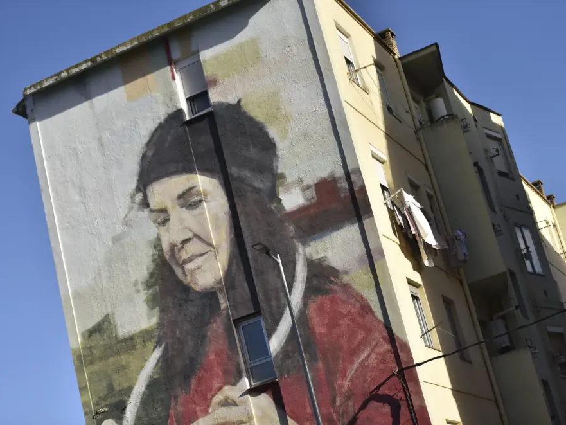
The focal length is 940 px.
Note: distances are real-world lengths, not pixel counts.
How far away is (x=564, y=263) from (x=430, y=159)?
64.2 ft

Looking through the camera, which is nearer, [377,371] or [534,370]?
[377,371]

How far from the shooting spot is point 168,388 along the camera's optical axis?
24.1 meters

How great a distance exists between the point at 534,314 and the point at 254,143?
12247mm

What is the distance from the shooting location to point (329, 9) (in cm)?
2510

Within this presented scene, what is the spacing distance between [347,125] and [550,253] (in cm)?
2172

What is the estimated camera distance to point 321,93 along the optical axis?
23.6 meters

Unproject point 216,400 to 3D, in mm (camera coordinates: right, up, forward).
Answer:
(-1651, -4697, 23367)

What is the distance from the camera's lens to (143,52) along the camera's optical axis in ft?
85.8

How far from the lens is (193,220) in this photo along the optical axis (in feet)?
80.8

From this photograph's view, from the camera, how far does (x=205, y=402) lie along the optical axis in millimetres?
23495

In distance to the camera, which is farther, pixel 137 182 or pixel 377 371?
pixel 137 182

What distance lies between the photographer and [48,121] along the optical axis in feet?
89.6

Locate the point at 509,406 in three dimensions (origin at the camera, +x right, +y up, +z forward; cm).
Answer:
(636, -546, 2623)

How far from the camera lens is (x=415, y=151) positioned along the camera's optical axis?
28373mm

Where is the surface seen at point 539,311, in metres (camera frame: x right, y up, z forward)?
(8.63, -3.32, 31.30)

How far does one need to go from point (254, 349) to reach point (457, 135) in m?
10.2

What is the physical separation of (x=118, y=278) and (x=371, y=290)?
733 cm

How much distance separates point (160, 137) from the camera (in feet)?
83.6

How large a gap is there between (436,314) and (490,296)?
5066 millimetres
